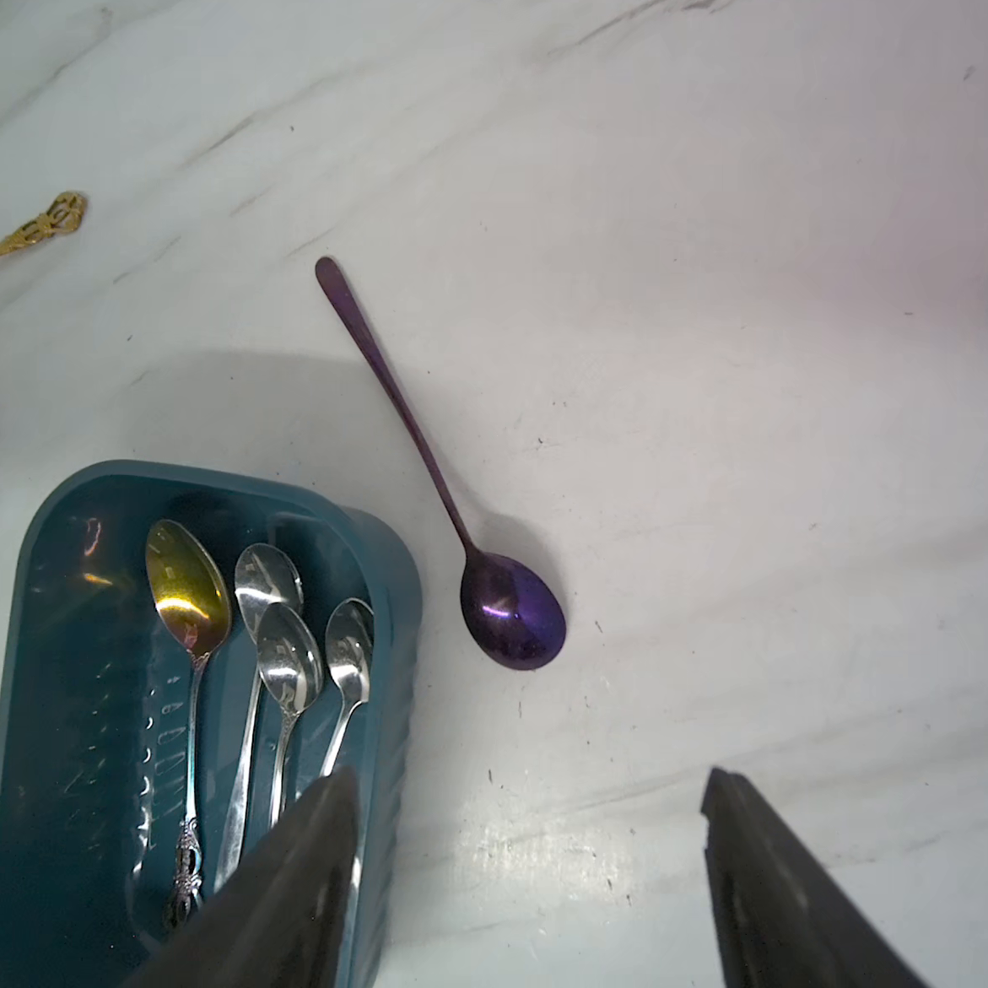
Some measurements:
**How far is the purple spoon seen at [511, 612] displaced sideways from the gripper fingers?**
left 0.9 centimeters

**What advance is still needed to bring the fingertips level with the purple spoon seen at [511, 612]?
A: 13.0 centimeters B: 24.4 centimeters**
A

